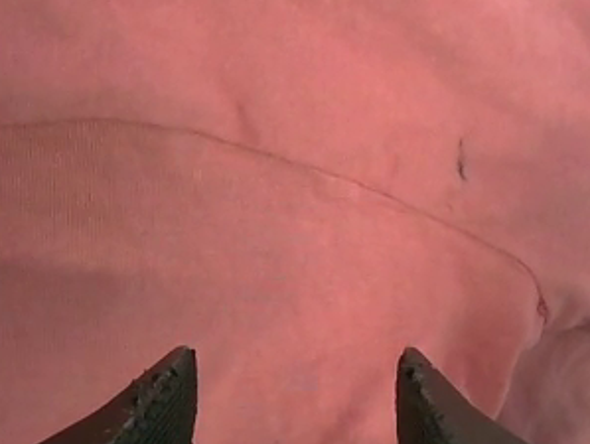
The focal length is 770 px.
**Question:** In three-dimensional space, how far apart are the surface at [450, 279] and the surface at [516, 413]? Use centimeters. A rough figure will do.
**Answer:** 7 centimeters

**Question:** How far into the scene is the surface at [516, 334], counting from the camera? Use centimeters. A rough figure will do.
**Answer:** 26 centimeters

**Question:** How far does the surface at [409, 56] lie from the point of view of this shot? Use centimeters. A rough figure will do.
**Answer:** 22 centimeters

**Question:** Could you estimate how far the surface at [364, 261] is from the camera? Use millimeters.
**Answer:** 223 millimeters

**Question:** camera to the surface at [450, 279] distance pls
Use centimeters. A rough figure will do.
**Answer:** 24 centimeters

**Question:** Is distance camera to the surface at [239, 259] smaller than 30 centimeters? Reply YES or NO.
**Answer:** YES

